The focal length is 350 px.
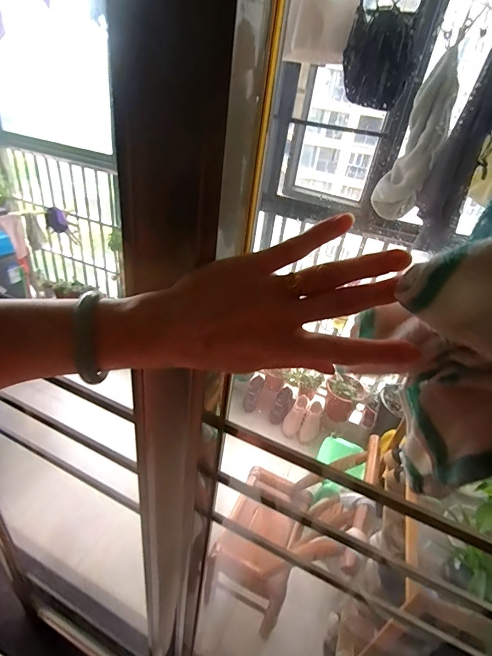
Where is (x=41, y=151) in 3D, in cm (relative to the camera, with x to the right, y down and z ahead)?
(-123.8, -106.8, 210.0)

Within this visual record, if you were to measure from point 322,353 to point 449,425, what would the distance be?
117mm

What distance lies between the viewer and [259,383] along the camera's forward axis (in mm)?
2071

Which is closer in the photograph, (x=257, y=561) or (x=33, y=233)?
(x=257, y=561)

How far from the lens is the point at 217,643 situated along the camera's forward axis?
45.16 inches

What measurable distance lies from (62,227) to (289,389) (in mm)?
1830

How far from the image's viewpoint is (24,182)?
93.14 inches

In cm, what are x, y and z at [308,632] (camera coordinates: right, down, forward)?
(22.4, 108.9, 123.9)

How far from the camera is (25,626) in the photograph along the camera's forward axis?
117.7 centimetres

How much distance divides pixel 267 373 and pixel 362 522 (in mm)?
1205

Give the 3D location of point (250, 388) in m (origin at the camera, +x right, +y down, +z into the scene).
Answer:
(0.029, 0.363, 2.063)

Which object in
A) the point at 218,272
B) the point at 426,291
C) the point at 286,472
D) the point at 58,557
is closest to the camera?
the point at 426,291

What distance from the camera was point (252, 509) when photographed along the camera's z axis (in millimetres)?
1270

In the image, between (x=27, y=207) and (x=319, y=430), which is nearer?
(x=319, y=430)

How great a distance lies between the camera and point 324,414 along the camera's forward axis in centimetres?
195.3

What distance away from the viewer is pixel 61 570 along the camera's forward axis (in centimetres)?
129.1

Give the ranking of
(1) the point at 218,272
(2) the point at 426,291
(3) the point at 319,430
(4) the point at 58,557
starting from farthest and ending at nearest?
(3) the point at 319,430, (4) the point at 58,557, (1) the point at 218,272, (2) the point at 426,291

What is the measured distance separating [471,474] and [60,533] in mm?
1589

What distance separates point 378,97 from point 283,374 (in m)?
1.382

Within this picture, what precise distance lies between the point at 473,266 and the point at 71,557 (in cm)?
167.1

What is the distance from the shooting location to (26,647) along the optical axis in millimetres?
1156

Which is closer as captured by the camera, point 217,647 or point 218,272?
point 218,272

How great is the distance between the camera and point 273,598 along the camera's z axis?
111.6 centimetres
